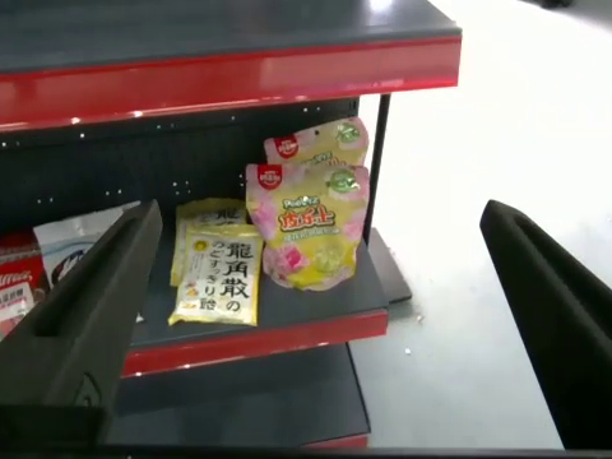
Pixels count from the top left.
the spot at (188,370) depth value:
101.2cm.
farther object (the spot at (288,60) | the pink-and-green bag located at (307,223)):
The pink-and-green bag located at (307,223).
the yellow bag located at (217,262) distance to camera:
67.6cm.
